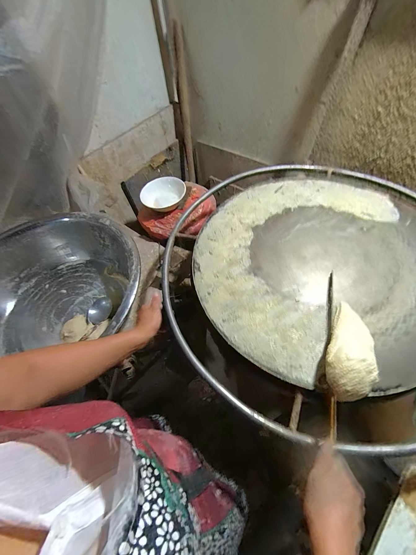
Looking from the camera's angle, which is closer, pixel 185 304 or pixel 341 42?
pixel 341 42

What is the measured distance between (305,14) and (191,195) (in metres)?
0.66

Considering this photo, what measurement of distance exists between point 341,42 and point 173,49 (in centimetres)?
61.3

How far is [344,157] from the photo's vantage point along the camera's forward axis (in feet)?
2.83

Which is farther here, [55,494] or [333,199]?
[333,199]

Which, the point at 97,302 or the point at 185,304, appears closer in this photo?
the point at 97,302

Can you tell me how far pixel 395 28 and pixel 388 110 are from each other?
18.6 cm

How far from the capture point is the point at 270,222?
67.0cm

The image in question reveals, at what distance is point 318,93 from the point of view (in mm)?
800

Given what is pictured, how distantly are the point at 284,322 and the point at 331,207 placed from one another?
1.325 ft

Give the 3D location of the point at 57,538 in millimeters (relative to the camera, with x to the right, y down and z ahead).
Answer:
(-100, 173, 153)

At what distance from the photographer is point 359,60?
0.67 metres

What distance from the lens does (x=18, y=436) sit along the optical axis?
0.18 metres

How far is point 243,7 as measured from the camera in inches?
33.69

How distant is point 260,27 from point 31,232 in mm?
1214

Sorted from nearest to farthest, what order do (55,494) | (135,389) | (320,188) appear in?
(55,494), (320,188), (135,389)

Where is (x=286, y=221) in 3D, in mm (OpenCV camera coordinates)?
(228, -163, 666)

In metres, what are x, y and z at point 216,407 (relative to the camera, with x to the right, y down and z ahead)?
(0.045, 0.663, 1.174)

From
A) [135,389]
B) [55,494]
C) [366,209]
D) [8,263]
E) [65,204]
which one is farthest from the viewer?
[135,389]

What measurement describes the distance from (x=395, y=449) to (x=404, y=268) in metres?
0.38

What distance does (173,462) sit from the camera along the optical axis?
357 mm

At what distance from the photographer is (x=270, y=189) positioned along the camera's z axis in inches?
29.39

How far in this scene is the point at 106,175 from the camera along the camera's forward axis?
1.04 meters
